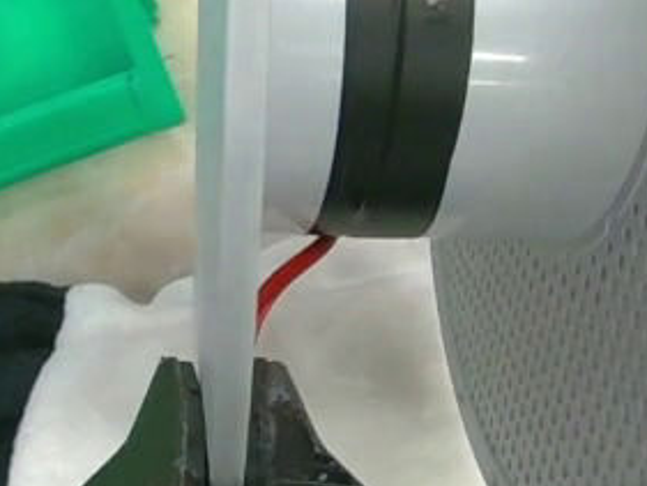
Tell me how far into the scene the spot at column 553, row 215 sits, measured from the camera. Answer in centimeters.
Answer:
It's 15.4 centimeters away.
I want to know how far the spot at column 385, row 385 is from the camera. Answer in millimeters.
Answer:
Roughly 252 millimeters from the viewpoint.
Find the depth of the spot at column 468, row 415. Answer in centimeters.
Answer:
Its depth is about 19.7 centimeters.
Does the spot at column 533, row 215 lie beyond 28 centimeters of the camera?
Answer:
No
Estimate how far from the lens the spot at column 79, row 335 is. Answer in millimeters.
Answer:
Roughly 291 millimeters.
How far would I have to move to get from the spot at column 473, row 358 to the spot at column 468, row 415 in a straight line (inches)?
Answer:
I get 0.5 inches.
